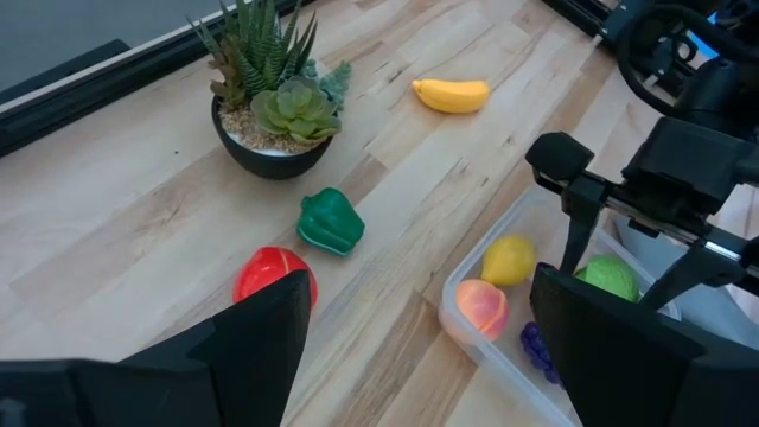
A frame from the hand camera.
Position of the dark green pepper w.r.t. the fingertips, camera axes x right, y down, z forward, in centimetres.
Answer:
(-5.3, -1.3, 20.0)
